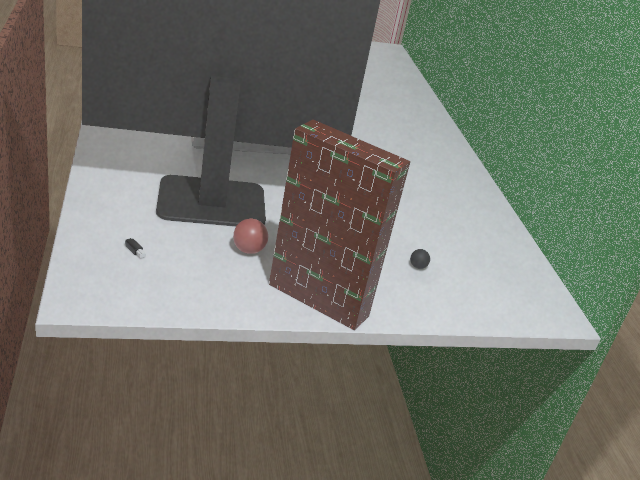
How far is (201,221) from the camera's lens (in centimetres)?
150.3

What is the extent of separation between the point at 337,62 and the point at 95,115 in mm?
470

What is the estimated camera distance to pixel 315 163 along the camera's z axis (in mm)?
1214

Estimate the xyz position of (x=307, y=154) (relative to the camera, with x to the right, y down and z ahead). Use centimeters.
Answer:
(-2.0, -13.7, 121.5)

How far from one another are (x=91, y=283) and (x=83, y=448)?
94.9 centimetres

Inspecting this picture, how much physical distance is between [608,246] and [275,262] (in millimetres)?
619

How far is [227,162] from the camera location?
58.92 inches

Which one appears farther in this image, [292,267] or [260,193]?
[260,193]

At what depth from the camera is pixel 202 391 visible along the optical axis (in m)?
2.316

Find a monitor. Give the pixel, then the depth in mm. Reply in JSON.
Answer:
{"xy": [223, 82], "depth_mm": 1402}

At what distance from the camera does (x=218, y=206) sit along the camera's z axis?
1.551 metres

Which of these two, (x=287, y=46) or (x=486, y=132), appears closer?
(x=287, y=46)

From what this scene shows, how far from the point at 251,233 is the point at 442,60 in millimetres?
1129

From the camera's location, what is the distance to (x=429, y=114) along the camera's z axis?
217.7 cm

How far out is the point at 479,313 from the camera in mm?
1418

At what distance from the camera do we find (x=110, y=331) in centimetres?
122.6

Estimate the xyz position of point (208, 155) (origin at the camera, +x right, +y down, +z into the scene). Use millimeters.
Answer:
(-218, -165, 1484)
